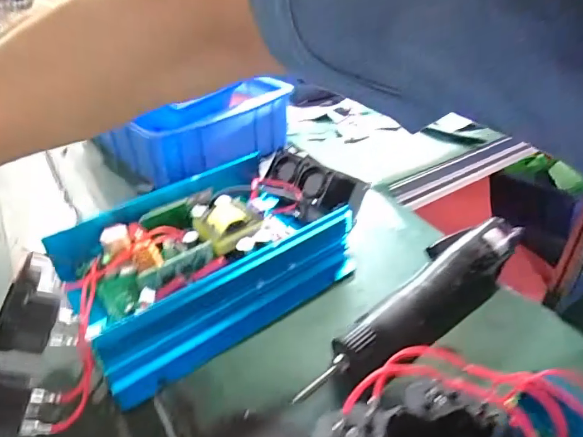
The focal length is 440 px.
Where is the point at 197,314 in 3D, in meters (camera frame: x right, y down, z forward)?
(-0.068, 0.070, 0.316)

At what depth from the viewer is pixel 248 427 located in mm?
274

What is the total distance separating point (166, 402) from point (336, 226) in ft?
0.60

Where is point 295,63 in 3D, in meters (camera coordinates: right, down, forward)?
(0.002, -0.081, 0.227)

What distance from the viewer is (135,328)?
0.29m

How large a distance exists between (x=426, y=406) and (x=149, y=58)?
0.23 metres

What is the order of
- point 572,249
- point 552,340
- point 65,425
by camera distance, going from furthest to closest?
1. point 572,249
2. point 552,340
3. point 65,425

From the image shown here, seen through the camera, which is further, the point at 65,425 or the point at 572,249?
the point at 572,249

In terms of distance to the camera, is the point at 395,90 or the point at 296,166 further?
the point at 296,166

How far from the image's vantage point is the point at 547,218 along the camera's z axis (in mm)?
1067

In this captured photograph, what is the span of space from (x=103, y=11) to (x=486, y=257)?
0.31 meters

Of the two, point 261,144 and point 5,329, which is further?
point 261,144

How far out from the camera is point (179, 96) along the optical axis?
25.9cm

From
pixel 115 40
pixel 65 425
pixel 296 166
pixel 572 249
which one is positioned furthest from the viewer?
pixel 572 249

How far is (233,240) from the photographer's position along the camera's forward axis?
0.36 metres

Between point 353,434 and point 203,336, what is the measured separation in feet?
0.48

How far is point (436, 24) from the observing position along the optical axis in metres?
0.20

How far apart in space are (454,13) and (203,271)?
244 millimetres

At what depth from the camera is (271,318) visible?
0.35 meters

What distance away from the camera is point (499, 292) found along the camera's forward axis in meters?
0.37

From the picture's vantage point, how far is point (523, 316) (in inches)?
13.52

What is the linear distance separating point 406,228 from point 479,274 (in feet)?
0.34

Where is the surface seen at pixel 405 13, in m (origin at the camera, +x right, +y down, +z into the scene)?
(0.052, -0.094, 0.200)
